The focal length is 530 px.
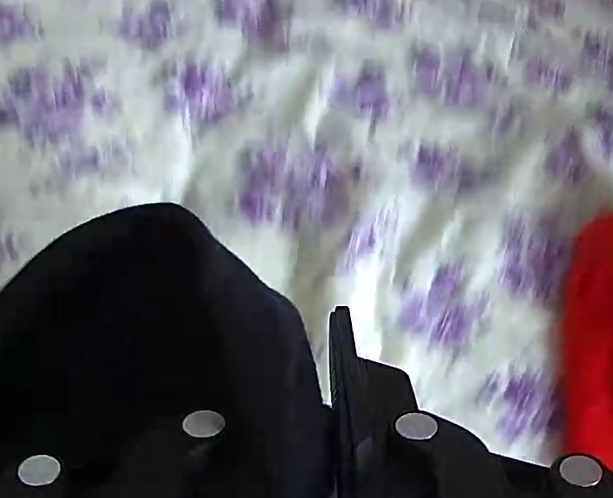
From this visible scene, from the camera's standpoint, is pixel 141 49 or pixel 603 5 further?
pixel 603 5

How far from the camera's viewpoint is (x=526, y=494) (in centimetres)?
6.9

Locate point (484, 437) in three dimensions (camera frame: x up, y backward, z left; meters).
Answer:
(-0.097, -0.246, -0.089)

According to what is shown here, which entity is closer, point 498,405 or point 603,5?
point 498,405

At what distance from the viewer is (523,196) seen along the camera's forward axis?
324 millimetres

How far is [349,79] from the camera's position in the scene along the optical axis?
33.5 cm

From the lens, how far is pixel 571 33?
1.377 feet

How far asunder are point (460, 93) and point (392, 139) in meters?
0.082

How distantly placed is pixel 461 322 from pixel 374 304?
0.162 feet

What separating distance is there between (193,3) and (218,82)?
0.084 m

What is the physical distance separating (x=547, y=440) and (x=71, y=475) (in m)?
0.253

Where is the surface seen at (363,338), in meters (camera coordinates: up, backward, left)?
(-0.045, -0.260, -0.028)

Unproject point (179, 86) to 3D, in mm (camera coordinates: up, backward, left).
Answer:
(99, -308, 79)

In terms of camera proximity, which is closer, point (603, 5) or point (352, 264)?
point (352, 264)

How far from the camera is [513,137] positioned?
0.349m

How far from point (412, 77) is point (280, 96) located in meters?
0.100

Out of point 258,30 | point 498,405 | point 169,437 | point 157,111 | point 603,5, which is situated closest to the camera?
point 169,437

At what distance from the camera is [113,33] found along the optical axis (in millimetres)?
318

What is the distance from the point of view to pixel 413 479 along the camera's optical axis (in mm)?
74

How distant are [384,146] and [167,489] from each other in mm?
276

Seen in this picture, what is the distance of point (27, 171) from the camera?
0.258 meters

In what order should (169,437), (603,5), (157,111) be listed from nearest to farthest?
(169,437) < (157,111) < (603,5)

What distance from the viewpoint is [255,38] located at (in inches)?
13.42
